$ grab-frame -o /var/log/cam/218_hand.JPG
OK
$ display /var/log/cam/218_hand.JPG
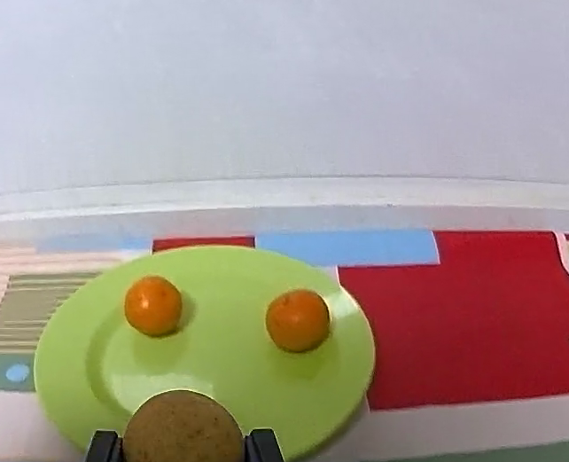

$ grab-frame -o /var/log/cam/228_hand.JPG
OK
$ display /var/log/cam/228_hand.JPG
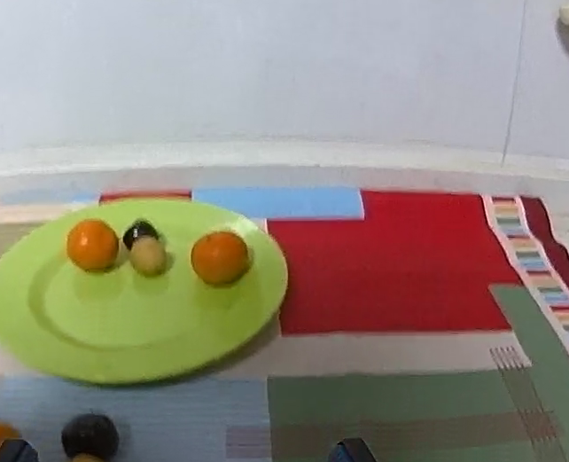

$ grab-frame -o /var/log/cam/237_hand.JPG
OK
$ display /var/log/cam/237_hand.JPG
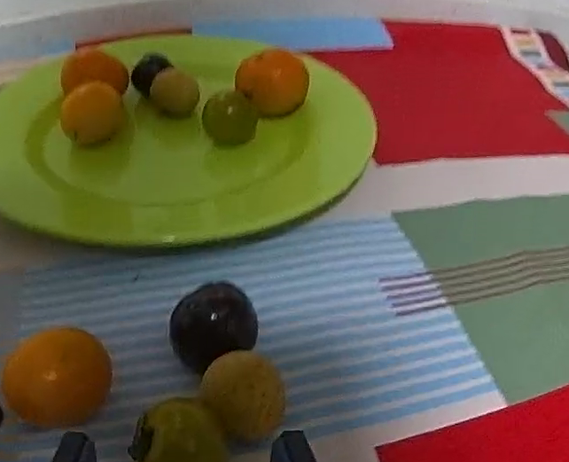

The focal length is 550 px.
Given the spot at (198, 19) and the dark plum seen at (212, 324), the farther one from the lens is the spot at (198, 19).
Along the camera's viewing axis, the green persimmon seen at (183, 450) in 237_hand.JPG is 13.4 centimetres out.
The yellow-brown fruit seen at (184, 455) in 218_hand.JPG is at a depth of 10.0 centimetres.
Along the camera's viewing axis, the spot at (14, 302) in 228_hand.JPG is 34.7 centimetres out.
